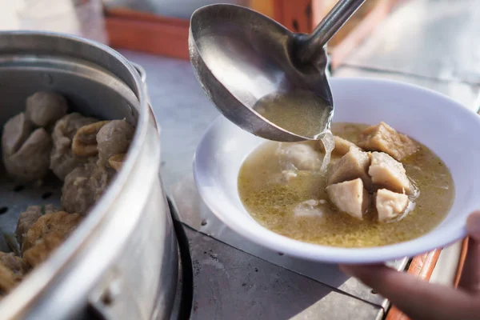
Which is nearer in depth, point (23, 45) or the bowl rim? -> Looks like the bowl rim.
Please tell me the depth of point (366, 239) as seen from the camera. Use cm. Round it. -> Looks like 46 centimeters.
How far does point (8, 64) lie from the point of view of this shot (cm)? Round it. -> 58 centimeters, roughly.
Range to point (330, 209) (cm)? Round it. -> Around 50 centimeters.
